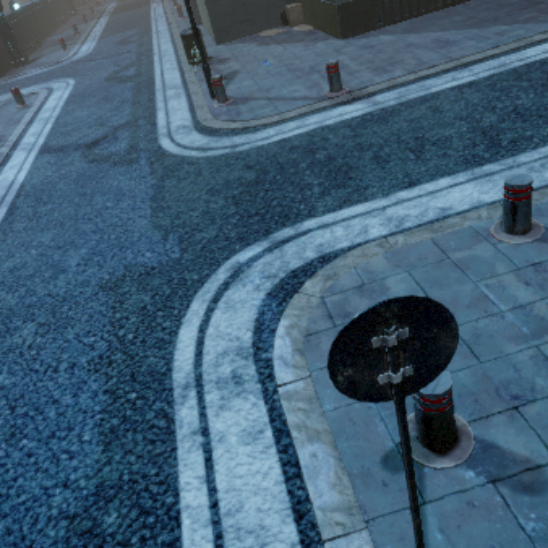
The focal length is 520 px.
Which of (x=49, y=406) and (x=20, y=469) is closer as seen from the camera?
(x=20, y=469)

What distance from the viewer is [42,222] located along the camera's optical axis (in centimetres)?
787

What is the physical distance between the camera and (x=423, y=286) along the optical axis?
470cm

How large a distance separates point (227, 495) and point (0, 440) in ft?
7.17

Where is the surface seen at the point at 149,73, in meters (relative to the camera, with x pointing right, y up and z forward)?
(-3.73, 5.99, 14.98)

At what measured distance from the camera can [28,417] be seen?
4.52m

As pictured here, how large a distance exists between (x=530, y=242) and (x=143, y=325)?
3.77 meters

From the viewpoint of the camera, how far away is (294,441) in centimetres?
373

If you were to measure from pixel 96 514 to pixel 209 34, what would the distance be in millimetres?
17154

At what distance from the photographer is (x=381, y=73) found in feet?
32.0

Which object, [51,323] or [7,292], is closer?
[51,323]

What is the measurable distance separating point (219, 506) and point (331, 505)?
738mm

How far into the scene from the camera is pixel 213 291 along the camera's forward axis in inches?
214

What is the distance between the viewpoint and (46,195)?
8.81 metres

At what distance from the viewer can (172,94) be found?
40.5ft

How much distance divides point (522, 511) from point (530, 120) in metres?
5.50

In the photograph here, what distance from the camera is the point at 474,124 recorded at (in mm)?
7231

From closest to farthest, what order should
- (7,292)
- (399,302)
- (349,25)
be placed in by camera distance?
(399,302)
(7,292)
(349,25)

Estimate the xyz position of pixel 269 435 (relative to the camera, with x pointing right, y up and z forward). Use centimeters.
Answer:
(-4, -117, 388)

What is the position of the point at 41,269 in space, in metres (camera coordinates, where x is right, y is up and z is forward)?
(-3.07, 0.06, 6.65)

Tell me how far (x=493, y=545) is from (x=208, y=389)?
2272 millimetres

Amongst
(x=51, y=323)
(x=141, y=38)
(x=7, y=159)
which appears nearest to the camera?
(x=51, y=323)

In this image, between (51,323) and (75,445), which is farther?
(51,323)
